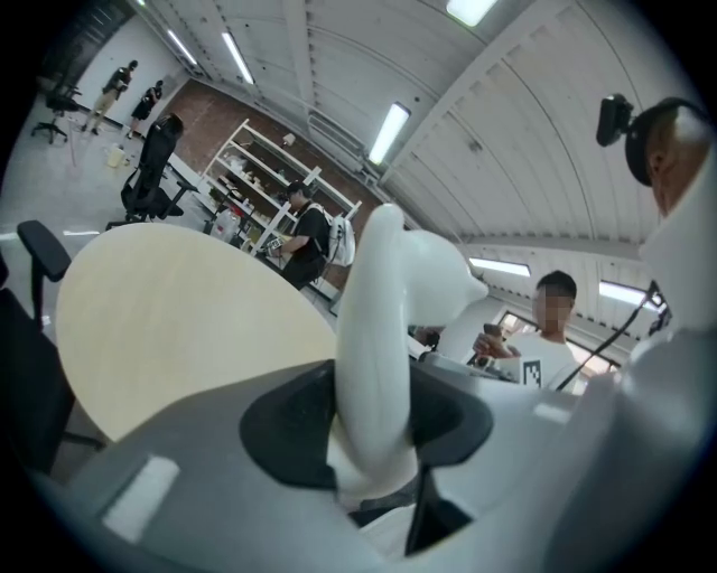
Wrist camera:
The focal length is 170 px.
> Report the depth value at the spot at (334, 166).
That's 305 centimetres.
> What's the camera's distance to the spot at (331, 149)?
Depth: 276 centimetres.
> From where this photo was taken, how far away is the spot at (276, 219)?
The depth is 253 centimetres.
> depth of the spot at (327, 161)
Around 300 centimetres.
